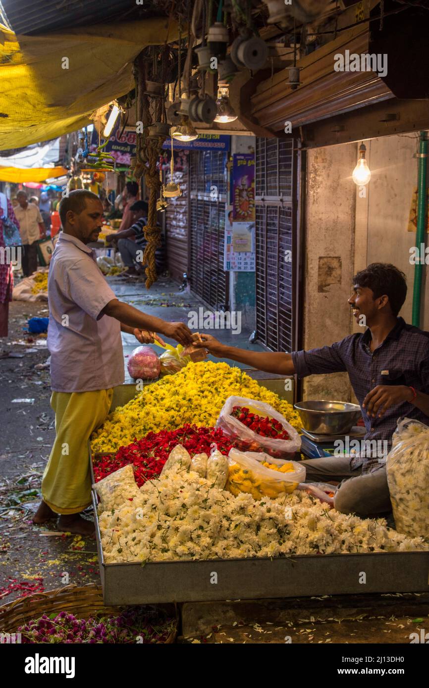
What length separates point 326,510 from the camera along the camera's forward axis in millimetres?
3416

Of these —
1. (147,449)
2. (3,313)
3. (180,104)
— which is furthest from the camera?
(3,313)

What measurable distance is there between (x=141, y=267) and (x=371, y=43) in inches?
613

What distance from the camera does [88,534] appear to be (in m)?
5.10

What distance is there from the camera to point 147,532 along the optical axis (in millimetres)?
3053

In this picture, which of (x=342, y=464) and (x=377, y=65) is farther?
(x=342, y=464)

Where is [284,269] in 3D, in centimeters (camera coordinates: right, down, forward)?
(89, -96, 875)

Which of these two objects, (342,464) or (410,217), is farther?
(410,217)

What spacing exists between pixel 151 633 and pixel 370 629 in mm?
1017

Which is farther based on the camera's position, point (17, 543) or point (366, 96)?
point (17, 543)

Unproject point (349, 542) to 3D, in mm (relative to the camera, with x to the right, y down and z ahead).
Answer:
(614, 899, 3113)

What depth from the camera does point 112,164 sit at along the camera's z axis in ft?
26.6

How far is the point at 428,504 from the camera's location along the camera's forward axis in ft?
10.4

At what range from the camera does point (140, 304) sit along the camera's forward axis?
14500 mm

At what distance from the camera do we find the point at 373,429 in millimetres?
3859

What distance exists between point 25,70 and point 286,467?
2.81m

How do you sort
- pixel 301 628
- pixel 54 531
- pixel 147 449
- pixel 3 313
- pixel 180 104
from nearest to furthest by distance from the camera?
pixel 301 628 → pixel 180 104 → pixel 147 449 → pixel 54 531 → pixel 3 313

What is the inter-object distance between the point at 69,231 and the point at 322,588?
10.1 feet

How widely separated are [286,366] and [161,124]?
1.82m

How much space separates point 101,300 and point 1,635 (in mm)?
2135

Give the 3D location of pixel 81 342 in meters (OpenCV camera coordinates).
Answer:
(-0.94, -0.01, 4.86)

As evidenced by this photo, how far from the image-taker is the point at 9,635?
128 inches

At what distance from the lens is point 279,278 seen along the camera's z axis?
8.97 metres
